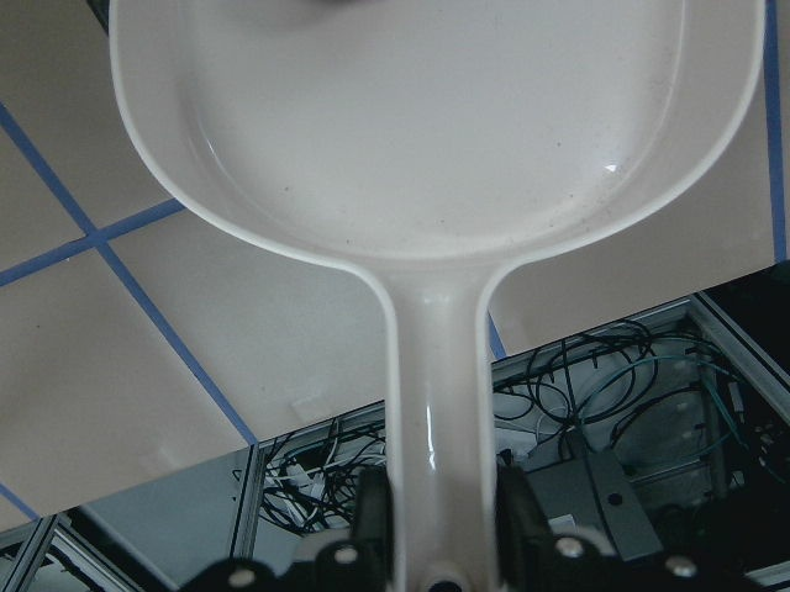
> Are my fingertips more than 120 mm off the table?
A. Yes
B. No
A.
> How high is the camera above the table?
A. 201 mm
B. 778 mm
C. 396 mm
C.
